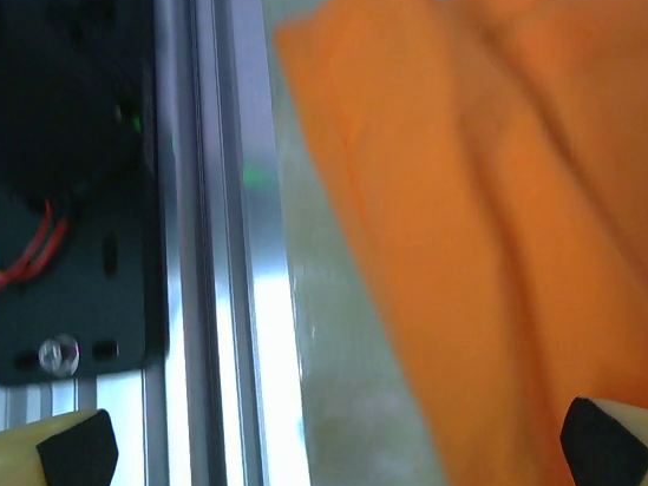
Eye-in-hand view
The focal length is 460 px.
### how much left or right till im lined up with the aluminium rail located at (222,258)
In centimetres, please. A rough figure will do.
left: 4 centimetres

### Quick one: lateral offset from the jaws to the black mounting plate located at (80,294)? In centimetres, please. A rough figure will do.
left: 10 centimetres

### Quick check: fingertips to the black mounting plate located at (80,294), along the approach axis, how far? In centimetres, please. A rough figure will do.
8 centimetres

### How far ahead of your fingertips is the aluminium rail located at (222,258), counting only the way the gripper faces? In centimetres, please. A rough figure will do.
9 centimetres

